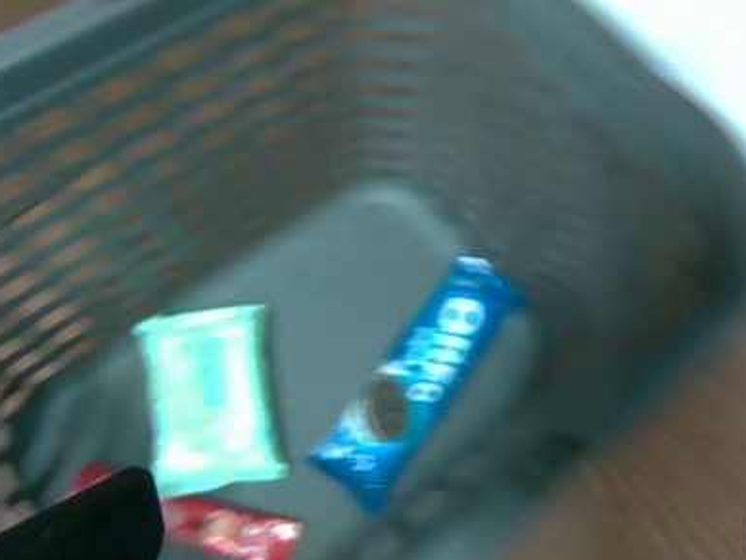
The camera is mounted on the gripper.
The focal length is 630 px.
Reading the picture like a line of English text, which of the red sachet at [238, 534] or the blue packet at [386, 424] would you reach first?

the red sachet

Horizontally in the camera view, the space between the blue packet at [386, 424] and the red sachet at [238, 534] lies on which side of the blue packet at [386, 424], left or right?

left

If a banner gradually covered the image from the top down, which of the blue packet at [386, 424] or the red sachet at [238, 534] would be hidden first?

the blue packet

